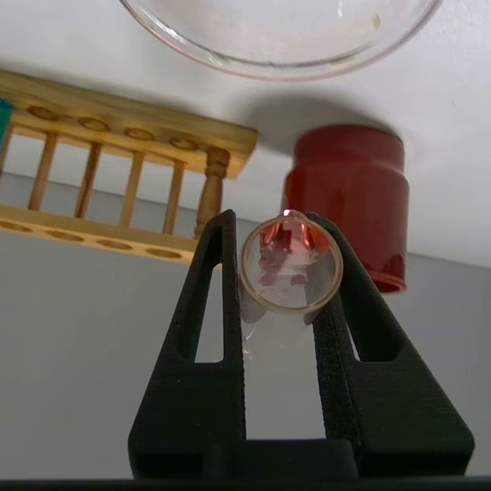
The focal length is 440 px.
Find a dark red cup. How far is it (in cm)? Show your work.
Location: (348, 198)
Opposite edges: (282, 205), (408, 210)
Size in pixels = √((408 − 282)² + (210 − 205)²) = 126 px
Real size ≈ 7.3 cm
Depth = focal length × real size ÷ size in pixels = 440 × 7.3 ÷ 126 = 25.5 cm
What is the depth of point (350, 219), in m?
0.239
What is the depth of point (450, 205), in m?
0.361
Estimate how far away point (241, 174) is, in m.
0.358
